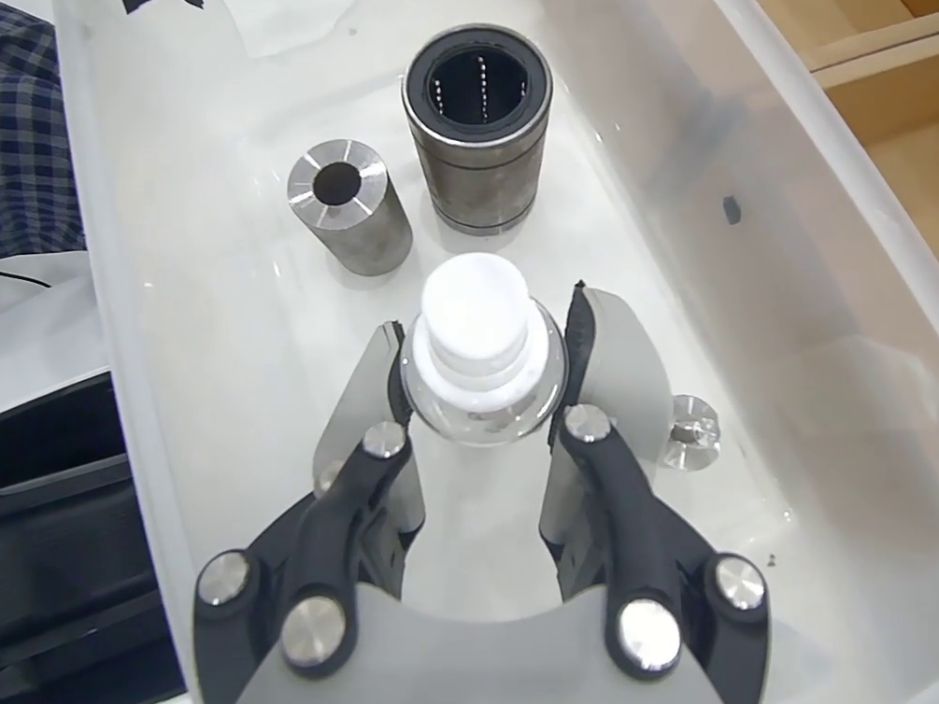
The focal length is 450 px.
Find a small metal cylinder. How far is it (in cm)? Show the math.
Location: (340, 188)
Endpoints: (307, 153), (405, 258)
Size in pixels = sqrt((405 - 307)^2 + (258 - 153)^2) = 144 px
True size ≈ 5.8 cm
Distance from the camera = focal length * true size / size in pixels = 450 * 5.8 / 144 = 18.1 cm
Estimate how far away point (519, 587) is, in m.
0.179
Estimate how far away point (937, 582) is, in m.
0.116
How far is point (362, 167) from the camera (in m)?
0.164
